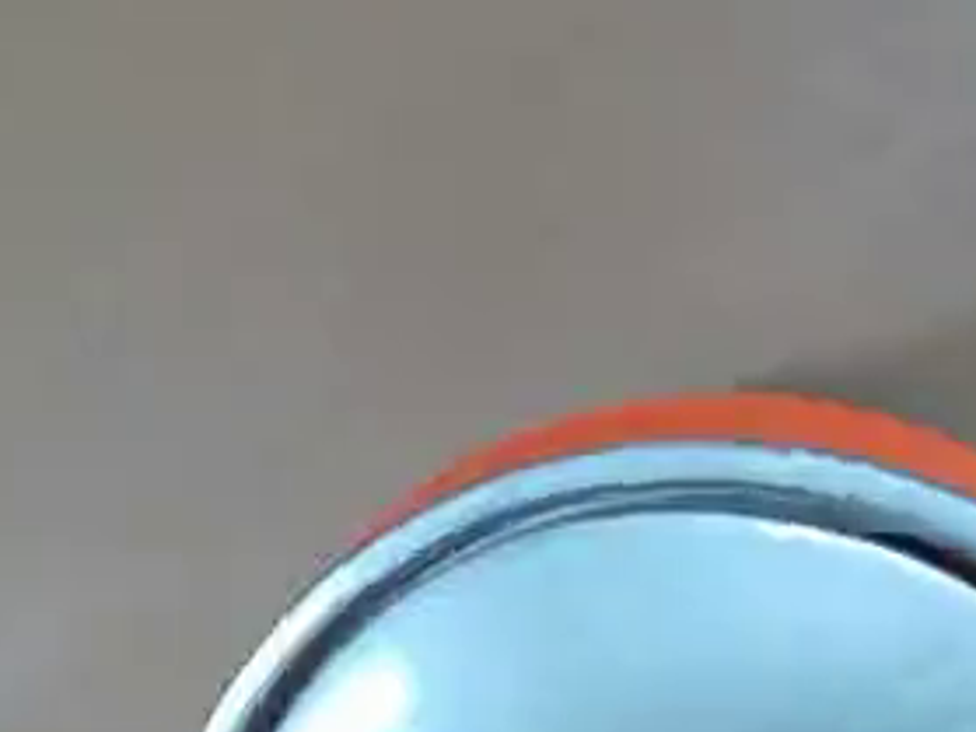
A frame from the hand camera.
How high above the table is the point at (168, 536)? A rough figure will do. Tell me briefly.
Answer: Its height is 0 centimetres.
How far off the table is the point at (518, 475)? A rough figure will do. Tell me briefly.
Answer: Its height is 22 centimetres.
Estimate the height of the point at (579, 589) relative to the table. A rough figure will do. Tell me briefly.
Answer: Its height is 22 centimetres.
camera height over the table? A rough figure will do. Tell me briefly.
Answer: The camera is at 39 centimetres.
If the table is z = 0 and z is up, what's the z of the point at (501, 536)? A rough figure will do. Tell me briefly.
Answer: Its height is 22 centimetres.
